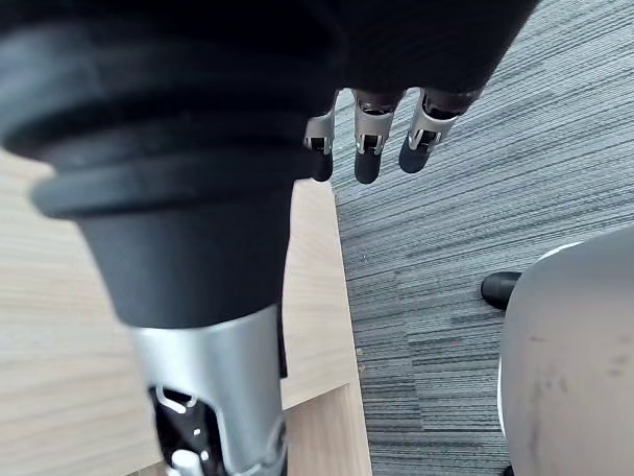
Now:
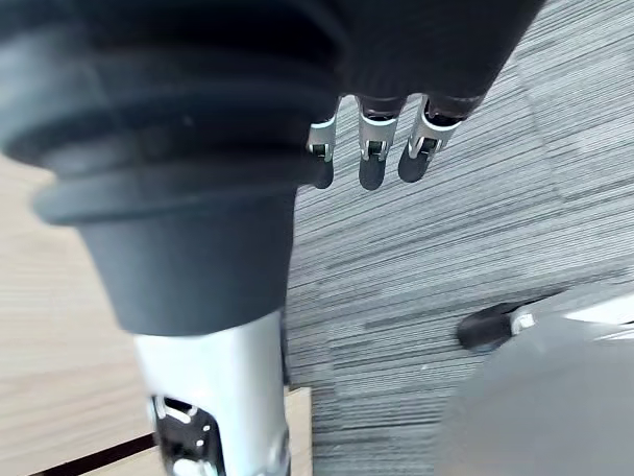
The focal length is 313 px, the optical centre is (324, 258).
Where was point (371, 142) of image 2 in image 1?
moved
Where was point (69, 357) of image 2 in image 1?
hidden
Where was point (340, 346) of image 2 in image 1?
[421, 340]
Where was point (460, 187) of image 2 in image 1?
[572, 170]
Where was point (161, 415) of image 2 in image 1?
on the gripper
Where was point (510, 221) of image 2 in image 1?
[633, 209]
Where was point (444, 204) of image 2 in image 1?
[552, 188]
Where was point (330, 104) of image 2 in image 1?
on the gripper
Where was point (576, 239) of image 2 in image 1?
out of view
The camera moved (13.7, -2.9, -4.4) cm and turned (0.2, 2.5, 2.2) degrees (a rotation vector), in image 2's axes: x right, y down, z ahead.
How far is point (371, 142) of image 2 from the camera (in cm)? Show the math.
Same point in image 1: it moved, so can't triangulate
Estimated depth ≈ 16.1 cm
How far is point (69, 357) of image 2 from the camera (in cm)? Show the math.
Same point in image 1: hidden, so can't triangulate
Estimated depth ≈ 34.8 cm
